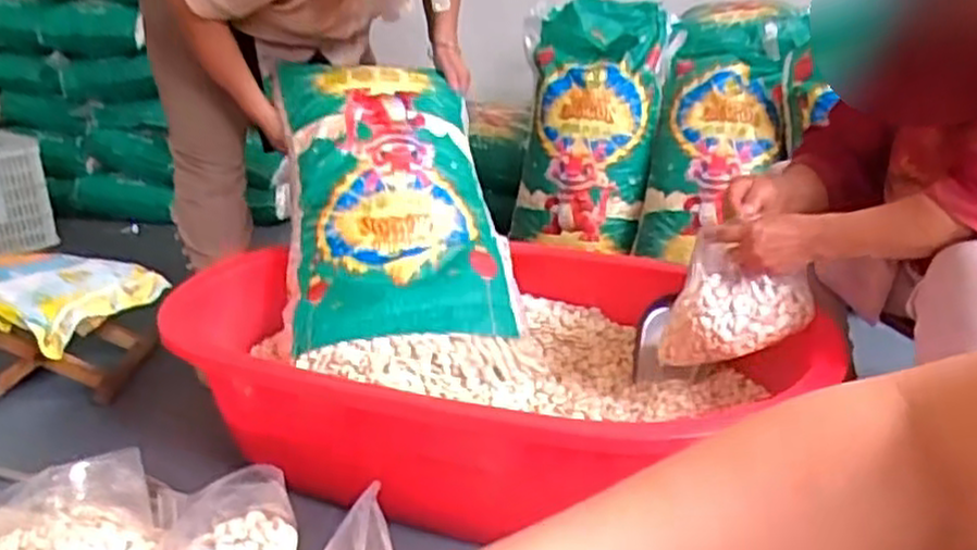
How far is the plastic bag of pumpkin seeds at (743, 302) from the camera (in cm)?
105.7
